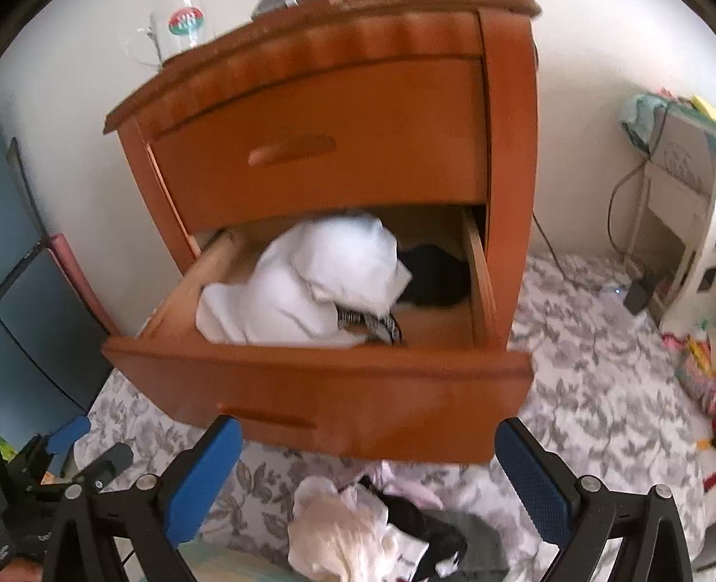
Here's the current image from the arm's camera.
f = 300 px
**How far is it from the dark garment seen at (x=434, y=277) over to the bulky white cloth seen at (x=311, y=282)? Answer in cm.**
Somewhere around 13.3 centimeters.

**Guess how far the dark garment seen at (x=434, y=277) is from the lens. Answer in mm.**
Roughly 327 millimeters from the viewpoint.

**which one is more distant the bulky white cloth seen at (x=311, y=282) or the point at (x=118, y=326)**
The point at (x=118, y=326) is the more distant one.

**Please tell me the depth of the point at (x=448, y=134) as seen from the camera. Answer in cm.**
24.4 centimeters.

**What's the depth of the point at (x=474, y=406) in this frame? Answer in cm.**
Around 15.9 centimeters.

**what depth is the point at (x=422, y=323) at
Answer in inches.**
Looks like 12.1 inches.

